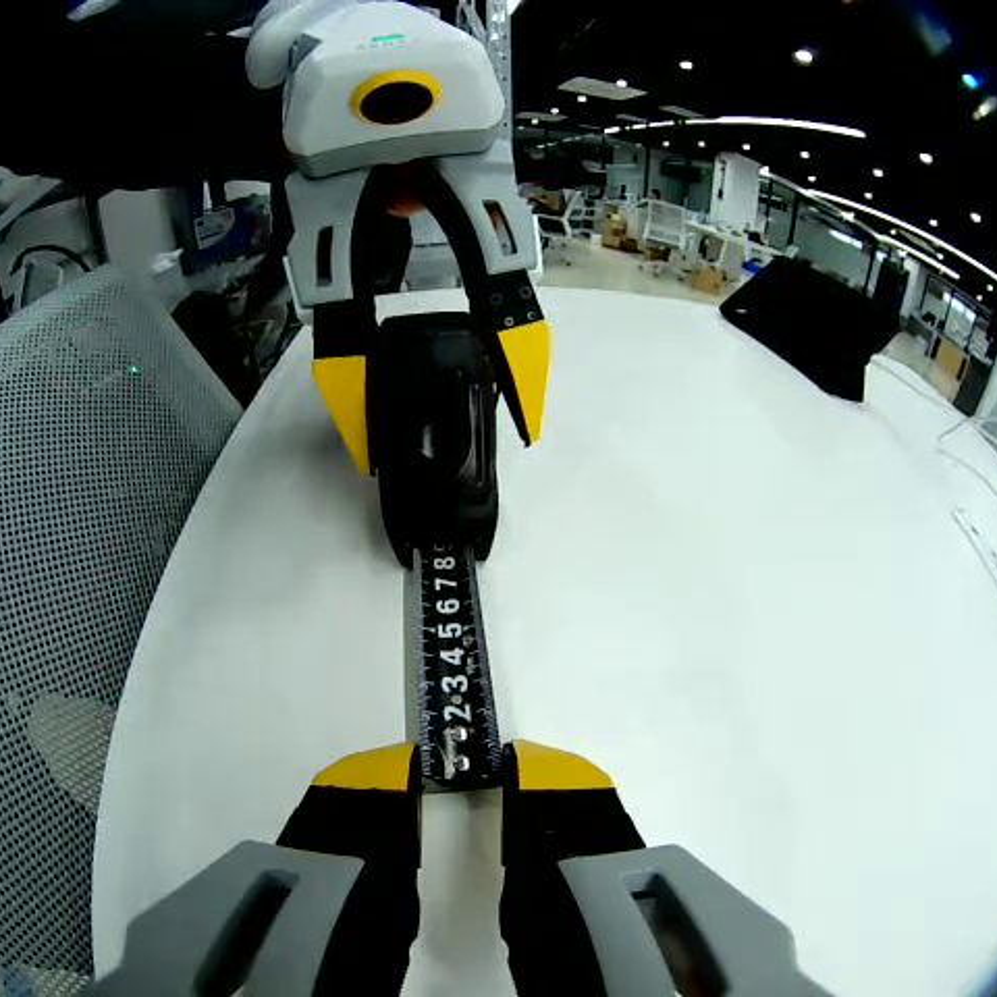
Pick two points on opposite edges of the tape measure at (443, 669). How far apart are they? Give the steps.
Physical span ≈ 2.3 cm
Edges: (415, 673), (487, 663)
Apparent span = √((487 − 415)² + (673 − 663)²) = 73 px
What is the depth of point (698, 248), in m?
2.710
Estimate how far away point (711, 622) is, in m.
0.155
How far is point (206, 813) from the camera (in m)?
0.104
